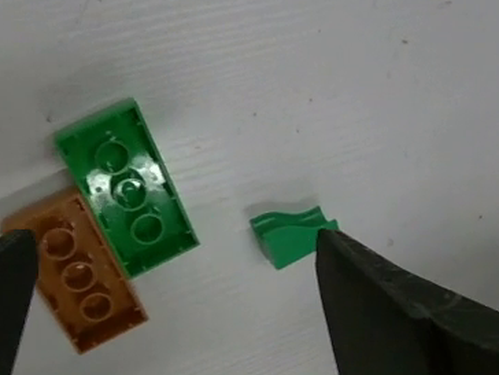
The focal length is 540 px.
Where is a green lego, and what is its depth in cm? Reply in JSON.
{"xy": [108, 150], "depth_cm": 19.2}
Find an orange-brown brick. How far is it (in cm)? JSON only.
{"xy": [84, 287], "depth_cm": 20.6}
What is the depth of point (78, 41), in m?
0.186
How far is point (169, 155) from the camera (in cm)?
21.0
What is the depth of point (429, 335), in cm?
7.9
